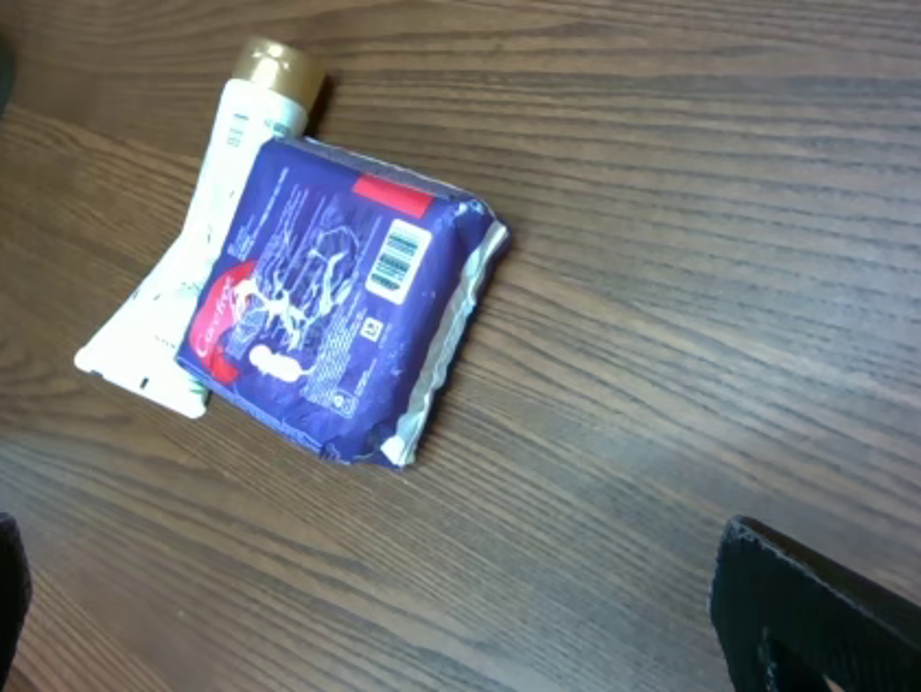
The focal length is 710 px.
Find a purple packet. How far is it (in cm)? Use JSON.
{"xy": [351, 274], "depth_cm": 31.0}
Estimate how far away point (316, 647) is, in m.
0.357
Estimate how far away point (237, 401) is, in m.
0.339
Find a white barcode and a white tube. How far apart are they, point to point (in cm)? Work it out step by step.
White barcode: at (407, 239), depth ≈ 30.0 cm
White tube: at (272, 90), depth ≈ 37.3 cm
Gap in the image plane ≈ 10.7 cm
Depth gap = 37.3 - 30.0 = 7.3 cm
Straight-line distance = √(gap in the image plane² + depth gap²) = √(10.7² + 7.3²) = 13.0 cm
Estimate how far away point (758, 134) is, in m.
0.294
